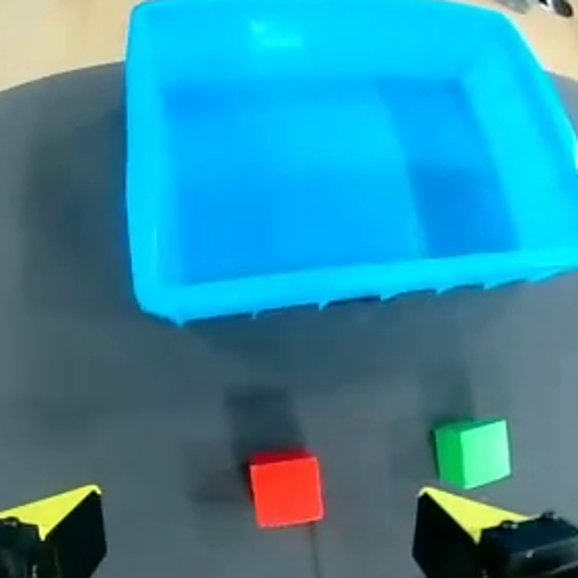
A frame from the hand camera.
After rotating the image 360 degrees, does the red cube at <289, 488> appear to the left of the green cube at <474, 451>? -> yes
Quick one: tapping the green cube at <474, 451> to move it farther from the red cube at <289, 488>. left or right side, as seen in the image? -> left
